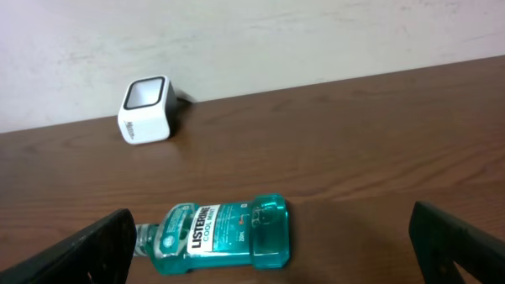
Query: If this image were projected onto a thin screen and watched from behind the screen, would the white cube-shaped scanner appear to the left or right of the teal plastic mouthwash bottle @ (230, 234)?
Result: right
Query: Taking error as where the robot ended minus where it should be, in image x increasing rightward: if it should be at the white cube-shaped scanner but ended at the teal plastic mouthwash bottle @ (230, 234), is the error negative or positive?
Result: positive
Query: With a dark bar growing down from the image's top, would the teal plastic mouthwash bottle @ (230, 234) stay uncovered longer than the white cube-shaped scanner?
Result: yes
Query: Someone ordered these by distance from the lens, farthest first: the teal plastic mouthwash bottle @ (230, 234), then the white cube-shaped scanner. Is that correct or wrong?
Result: wrong
